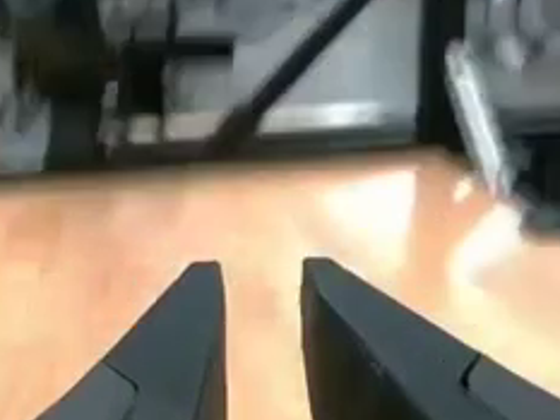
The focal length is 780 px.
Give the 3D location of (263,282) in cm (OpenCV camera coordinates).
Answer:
(-1.4, 4.9, 54.4)

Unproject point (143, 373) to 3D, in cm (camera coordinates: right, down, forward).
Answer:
(-1.3, 1.5, 7.2)

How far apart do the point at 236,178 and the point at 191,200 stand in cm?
6.7

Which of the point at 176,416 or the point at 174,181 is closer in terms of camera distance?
the point at 176,416

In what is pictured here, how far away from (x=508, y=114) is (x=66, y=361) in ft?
1.900

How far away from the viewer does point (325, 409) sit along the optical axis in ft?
0.312

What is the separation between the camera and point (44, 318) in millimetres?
492

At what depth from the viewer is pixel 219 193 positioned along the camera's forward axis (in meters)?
0.698

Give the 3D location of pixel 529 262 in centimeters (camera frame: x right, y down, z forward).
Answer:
(17.3, 3.6, 57.8)

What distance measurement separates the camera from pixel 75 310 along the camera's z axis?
50.3cm

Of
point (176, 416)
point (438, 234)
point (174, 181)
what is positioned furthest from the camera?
point (174, 181)

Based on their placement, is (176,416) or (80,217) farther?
(80,217)

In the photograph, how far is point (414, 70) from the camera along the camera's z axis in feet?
2.636

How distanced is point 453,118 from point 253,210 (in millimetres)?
238

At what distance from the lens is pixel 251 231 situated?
24.45 inches

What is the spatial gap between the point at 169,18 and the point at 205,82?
0.582 m

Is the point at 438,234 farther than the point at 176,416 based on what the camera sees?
Yes

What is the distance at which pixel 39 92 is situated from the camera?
2.346 feet

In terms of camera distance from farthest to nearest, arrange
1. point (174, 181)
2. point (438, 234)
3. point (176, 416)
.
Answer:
point (174, 181) → point (438, 234) → point (176, 416)

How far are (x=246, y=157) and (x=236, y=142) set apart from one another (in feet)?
0.083

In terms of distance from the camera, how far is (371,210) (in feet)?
2.187

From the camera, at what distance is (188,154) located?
746mm

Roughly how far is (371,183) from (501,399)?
656 mm
